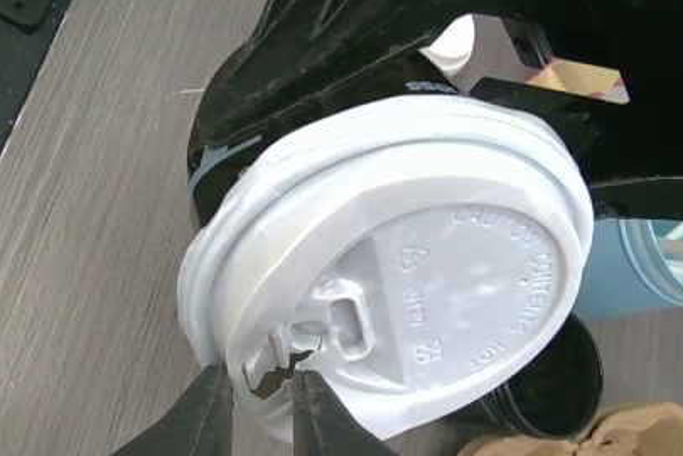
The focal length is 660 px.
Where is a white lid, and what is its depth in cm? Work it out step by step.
Pixel: (400, 247)
Edges: (199, 359), (577, 169)
Size in the image = √((577 − 199)² + (359 − 169)²) = 423 px
Real size ≈ 8.8 cm
Distance = focal length × real size ÷ size in the image = 660 × 8.8 ÷ 423 = 13.7 cm
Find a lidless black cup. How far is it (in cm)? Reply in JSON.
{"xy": [550, 399], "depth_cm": 47.3}
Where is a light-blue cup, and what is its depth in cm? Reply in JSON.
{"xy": [629, 281], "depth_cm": 44.4}
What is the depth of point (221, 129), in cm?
16.2
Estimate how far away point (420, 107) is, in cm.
11.8
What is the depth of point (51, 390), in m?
0.405
